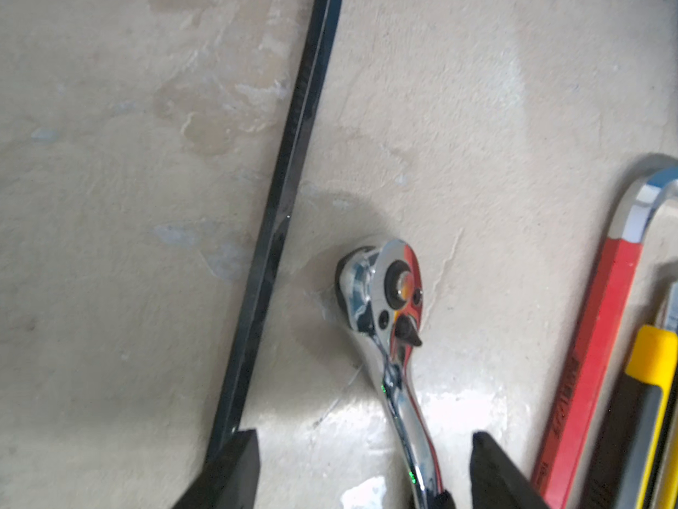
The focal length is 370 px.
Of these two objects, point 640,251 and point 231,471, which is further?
point 640,251

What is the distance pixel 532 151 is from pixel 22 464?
187mm

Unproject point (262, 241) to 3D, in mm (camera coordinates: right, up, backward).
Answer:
(-23, 4, -111)

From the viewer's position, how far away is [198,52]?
10.8cm

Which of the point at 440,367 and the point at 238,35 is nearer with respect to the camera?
the point at 238,35

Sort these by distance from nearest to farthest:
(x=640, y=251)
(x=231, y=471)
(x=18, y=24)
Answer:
(x=231, y=471) → (x=18, y=24) → (x=640, y=251)

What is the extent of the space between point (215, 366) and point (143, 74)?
0.08 m

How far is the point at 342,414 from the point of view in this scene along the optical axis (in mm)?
128

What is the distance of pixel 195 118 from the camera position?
0.11 meters

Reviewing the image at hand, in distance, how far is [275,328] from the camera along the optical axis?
12.1cm

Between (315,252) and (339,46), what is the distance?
0.06 m

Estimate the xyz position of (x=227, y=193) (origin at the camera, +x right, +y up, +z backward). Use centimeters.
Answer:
(-3.4, 1.8, -11.4)

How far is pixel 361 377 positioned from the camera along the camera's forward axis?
0.13 meters

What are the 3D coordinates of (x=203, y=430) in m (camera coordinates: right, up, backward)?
(-0.043, -0.052, -0.122)

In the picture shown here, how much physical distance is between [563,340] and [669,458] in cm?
5.4

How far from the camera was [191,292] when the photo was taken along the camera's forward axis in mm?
117

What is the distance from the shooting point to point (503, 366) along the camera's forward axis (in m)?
0.13

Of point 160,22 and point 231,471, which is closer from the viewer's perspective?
point 231,471

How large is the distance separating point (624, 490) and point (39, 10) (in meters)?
0.23

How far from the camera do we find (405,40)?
4.49 inches

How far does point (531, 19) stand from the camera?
11.8 cm

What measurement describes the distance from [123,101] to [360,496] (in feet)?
0.46

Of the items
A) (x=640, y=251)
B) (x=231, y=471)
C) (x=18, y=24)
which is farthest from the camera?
(x=640, y=251)
